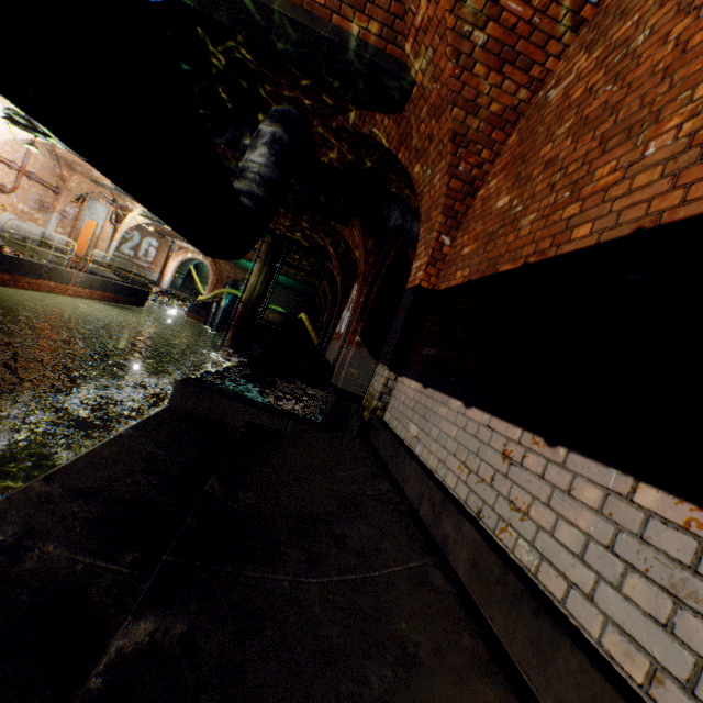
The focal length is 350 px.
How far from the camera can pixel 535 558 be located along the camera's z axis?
1479 millimetres

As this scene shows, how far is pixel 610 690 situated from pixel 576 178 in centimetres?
249

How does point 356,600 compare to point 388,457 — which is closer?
point 356,600

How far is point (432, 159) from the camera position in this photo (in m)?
4.09

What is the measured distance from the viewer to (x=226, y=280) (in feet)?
101

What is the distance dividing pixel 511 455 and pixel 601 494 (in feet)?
1.78

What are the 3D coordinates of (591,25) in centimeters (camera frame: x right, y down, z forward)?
(191, -260, 280)

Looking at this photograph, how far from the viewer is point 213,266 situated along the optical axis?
31812mm

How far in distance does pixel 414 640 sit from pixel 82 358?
23376 mm

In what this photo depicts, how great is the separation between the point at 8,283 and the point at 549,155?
705 inches

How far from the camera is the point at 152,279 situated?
31.2 metres

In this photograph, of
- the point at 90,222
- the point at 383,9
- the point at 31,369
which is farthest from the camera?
the point at 90,222

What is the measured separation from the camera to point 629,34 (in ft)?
7.39

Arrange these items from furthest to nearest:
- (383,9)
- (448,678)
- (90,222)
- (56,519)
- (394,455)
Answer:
(90,222) > (383,9) > (394,455) > (56,519) > (448,678)

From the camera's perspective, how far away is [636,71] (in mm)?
2047

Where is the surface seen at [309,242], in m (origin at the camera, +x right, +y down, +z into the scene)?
(-1.59, -4.11, 13.22)

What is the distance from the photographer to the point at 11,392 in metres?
13.5

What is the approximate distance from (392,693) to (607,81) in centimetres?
347

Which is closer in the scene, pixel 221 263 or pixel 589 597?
pixel 589 597

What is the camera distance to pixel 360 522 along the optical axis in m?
2.25

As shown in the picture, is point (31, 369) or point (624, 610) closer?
point (624, 610)

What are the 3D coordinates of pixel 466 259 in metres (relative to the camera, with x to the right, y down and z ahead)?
(1.14, -0.91, 3.48)

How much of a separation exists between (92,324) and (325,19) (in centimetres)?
2133
